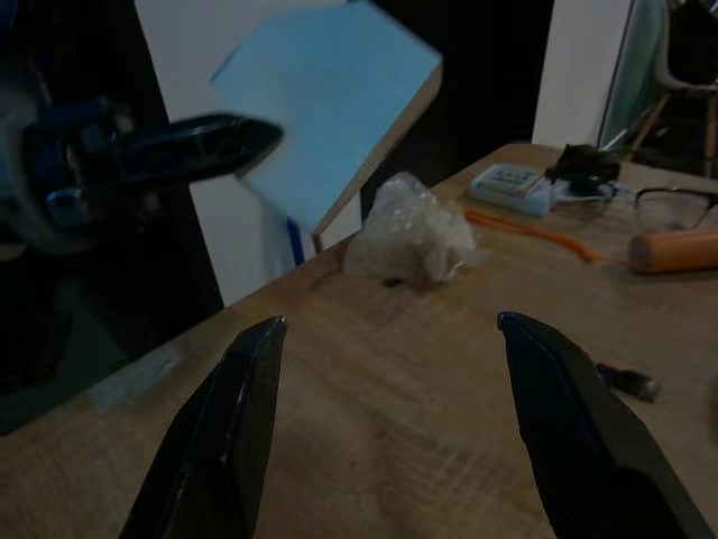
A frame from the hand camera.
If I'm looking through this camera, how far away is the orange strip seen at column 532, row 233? The orange strip seen at column 532, row 233 sits about 44.3 centimetres away.
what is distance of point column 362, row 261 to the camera It's 40.8 centimetres away.
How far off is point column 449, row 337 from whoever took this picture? The depth is 32.2 centimetres.
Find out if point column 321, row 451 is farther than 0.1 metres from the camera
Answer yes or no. yes
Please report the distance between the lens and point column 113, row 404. Roughly 28.1 centimetres from the viewpoint.
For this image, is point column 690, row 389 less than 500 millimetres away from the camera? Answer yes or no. yes
